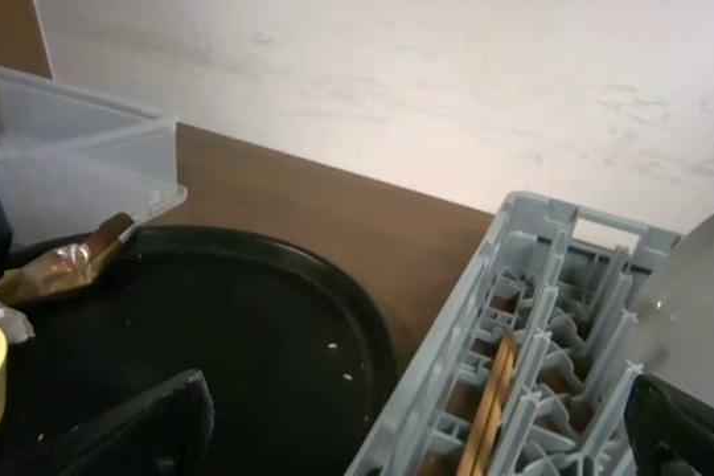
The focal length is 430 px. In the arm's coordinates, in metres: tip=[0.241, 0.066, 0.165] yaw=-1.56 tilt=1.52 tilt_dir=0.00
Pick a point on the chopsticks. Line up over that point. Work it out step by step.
Chopsticks: pixel (492, 389)
Spot straight below the gripper: below the image
Gap right in the image ≈ 0.078 m
Gap up in the image ≈ 0.150 m
Image right, in the arm's axes = (cos(yaw), sin(yaw)) = (cos(-1.56), sin(-1.56)) = (0.011, -1.000)
Image up, in the arm's axes = (-sin(yaw), cos(yaw)) = (1.000, 0.011)
Move = gap right · image right + gap up · image up = 0.078 · (0.011, -1.000) + 0.150 · (1.000, 0.011) = (0.151, -0.076) m
Goal = tip + move = (0.241, 0.066) + (0.151, -0.076) = (0.392, -0.010) m
Distance to move = √(0.151² + (-0.076)²) = 0.169 m
Lined up to begin with (within 0.02 m)? 0.169 ≥ 0.02, so no
